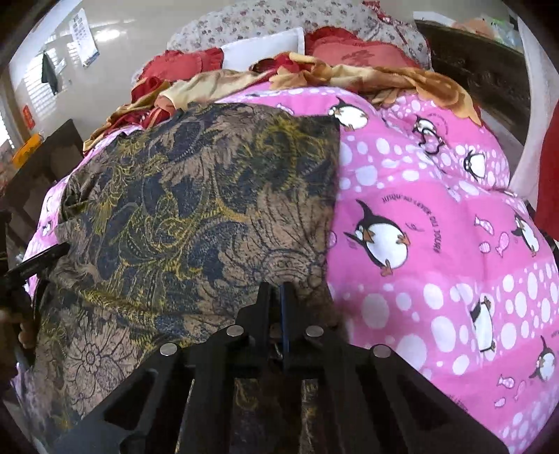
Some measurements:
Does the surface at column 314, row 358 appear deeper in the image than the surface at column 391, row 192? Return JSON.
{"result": false}
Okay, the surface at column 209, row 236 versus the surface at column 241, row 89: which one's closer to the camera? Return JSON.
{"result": "surface at column 209, row 236"}
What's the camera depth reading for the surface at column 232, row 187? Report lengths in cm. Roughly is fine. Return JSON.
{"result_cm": 15}
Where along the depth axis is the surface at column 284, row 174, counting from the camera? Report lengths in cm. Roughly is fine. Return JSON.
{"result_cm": 15}
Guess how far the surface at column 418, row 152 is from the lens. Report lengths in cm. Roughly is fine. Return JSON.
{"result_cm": 15}
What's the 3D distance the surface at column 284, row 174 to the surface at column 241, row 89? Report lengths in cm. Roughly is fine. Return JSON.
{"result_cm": 25}
